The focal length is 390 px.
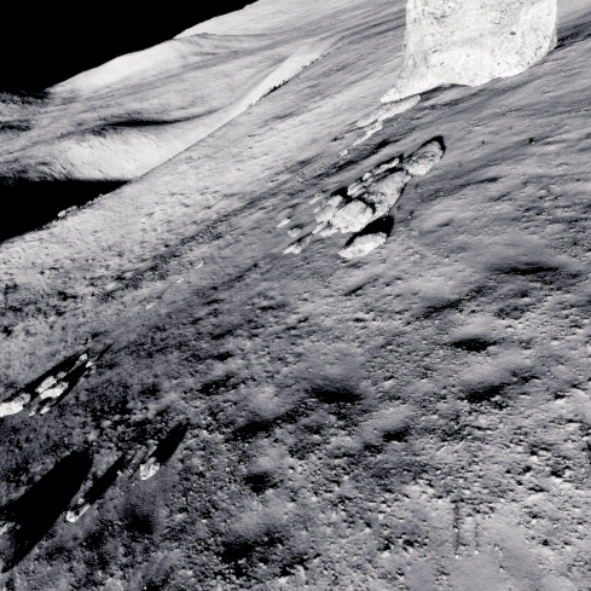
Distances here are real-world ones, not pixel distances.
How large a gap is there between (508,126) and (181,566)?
14.3 m

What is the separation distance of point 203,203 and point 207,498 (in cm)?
2630

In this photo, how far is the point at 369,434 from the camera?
6.15 meters

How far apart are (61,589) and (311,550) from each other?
180 inches

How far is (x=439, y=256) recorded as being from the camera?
8.74 metres

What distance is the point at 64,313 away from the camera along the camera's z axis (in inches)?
971

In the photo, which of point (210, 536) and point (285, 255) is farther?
point (285, 255)

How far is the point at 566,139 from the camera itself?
1032cm

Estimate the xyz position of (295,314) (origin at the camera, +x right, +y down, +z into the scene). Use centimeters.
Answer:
(-3, 47, 996)

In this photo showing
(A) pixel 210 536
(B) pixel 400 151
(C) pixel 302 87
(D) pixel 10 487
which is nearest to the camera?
(A) pixel 210 536

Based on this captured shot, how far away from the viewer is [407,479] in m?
5.33

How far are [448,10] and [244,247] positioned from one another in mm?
14649

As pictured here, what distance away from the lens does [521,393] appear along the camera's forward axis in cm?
557

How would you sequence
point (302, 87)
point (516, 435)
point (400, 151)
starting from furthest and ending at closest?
point (302, 87), point (400, 151), point (516, 435)

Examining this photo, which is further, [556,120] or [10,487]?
[556,120]

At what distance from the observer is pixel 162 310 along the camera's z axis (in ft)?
52.9

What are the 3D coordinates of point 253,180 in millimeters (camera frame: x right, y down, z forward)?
(-3101, -8298, 27230)

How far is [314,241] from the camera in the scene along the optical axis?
13.1 m

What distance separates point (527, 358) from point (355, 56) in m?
45.1

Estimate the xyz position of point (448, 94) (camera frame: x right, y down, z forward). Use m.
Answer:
(7.24, -9.60, 18.48)

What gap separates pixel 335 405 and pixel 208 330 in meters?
6.09

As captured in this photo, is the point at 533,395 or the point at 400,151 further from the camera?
the point at 400,151

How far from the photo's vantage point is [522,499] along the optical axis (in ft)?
15.1
